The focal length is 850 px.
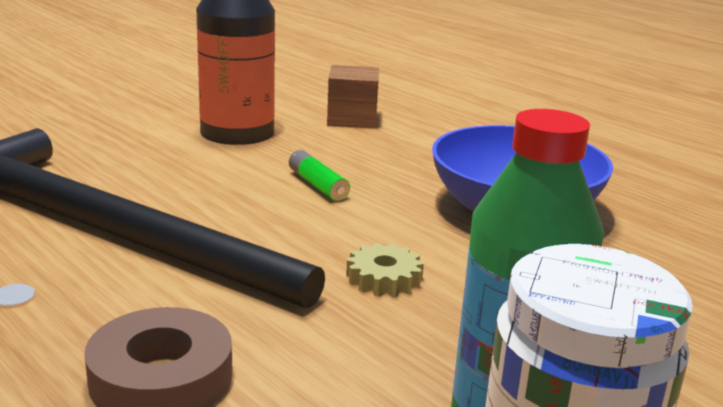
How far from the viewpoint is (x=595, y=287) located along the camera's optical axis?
292mm

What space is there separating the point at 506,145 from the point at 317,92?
10.32 inches

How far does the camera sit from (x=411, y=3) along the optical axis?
4.271 feet

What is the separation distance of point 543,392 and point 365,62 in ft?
2.43

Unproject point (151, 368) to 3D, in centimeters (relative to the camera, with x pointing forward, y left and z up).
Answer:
(40.6, 10.0, -7.9)

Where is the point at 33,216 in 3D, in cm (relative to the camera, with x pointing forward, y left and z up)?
(58.9, 22.6, -0.9)

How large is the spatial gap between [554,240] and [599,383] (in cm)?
8.2

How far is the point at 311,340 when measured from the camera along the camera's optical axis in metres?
0.47

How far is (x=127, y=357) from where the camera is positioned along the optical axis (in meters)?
0.41

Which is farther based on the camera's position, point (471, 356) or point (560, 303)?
point (471, 356)

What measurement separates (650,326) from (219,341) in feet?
0.75

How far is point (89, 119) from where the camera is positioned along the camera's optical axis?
2.526 ft

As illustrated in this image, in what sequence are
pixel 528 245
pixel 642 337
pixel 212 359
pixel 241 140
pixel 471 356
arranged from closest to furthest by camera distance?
1. pixel 642 337
2. pixel 528 245
3. pixel 471 356
4. pixel 212 359
5. pixel 241 140

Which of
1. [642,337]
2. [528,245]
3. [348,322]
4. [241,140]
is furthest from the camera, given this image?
[241,140]

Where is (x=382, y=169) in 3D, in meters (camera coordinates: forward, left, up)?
(0.696, -0.017, 0.028)

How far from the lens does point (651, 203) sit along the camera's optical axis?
0.66 m

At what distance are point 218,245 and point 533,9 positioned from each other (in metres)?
0.93

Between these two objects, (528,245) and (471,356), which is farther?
(471,356)

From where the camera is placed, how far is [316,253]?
558mm

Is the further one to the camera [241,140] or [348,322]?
[241,140]

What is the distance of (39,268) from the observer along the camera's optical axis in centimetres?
52.4

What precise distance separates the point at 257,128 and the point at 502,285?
0.41m

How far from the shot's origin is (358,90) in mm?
768
